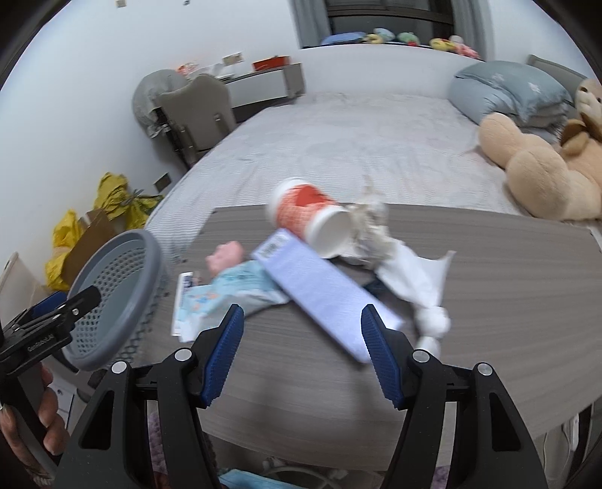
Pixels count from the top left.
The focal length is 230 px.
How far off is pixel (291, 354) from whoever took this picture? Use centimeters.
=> 19.6
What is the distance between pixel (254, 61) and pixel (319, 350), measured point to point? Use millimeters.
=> 1910
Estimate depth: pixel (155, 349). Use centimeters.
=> 21.7
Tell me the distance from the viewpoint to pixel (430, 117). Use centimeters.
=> 84.5
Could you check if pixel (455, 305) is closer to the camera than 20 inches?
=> Yes.
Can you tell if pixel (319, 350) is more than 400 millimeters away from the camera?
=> No.
